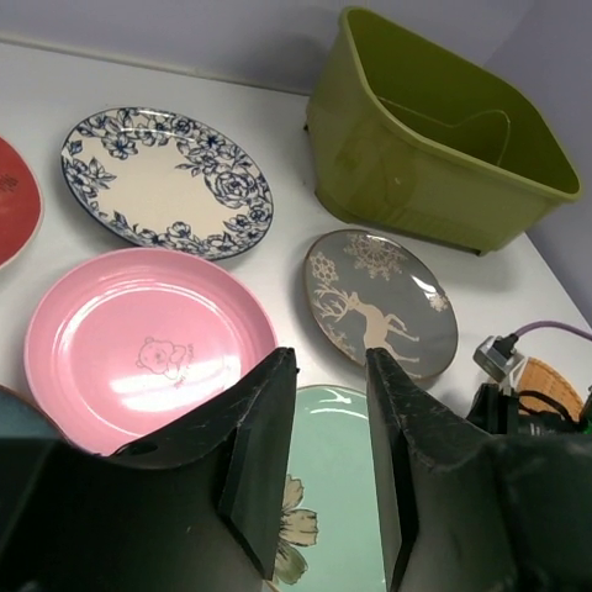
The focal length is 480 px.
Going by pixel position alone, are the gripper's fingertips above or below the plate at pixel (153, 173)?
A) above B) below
B
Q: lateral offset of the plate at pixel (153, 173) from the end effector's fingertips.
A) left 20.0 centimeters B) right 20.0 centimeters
A
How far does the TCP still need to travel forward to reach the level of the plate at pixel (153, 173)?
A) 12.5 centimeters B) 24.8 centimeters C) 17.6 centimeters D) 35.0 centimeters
D
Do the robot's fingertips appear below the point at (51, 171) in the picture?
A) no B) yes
B
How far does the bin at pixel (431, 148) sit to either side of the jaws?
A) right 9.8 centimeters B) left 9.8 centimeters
A
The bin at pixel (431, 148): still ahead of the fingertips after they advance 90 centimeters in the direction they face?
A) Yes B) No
B
